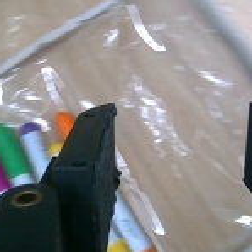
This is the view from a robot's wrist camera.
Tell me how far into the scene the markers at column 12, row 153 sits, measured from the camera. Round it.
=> 30 cm
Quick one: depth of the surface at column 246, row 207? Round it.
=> 29 cm
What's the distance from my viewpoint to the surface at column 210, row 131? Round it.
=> 30 cm
